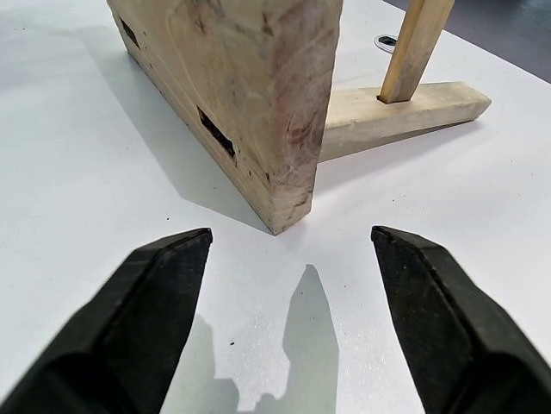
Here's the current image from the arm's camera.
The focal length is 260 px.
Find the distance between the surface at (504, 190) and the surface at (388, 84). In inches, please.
About 4.4 in.
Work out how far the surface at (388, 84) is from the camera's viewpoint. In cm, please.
About 18.1 cm.
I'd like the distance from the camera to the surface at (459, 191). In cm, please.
About 18.2 cm.
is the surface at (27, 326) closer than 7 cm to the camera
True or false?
False.
